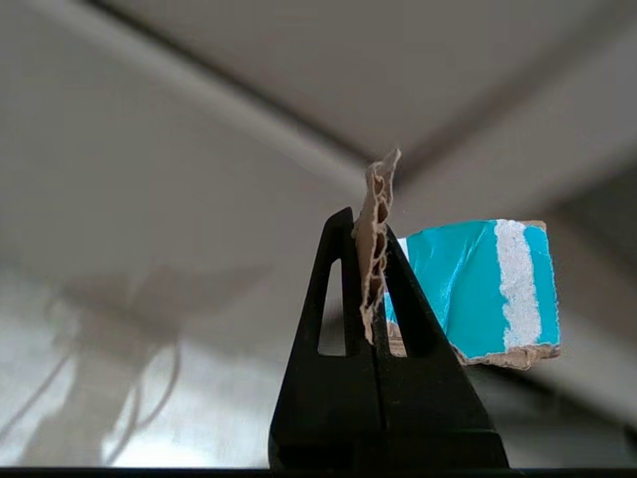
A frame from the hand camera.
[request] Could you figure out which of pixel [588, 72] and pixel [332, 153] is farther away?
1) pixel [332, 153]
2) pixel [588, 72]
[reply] 1)
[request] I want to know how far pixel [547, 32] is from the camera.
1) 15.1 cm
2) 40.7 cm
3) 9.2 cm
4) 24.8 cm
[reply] 1)
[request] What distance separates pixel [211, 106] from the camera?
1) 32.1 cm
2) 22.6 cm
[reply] 2)
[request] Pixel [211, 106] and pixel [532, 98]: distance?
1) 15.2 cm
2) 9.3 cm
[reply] 1)
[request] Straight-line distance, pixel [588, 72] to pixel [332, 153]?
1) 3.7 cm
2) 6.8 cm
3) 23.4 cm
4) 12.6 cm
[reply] 4)
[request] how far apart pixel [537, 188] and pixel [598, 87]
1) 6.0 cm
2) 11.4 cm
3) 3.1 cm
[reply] 1)
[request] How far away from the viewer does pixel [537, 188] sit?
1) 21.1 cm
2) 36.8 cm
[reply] 1)
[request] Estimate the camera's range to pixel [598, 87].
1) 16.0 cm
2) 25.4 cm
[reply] 1)
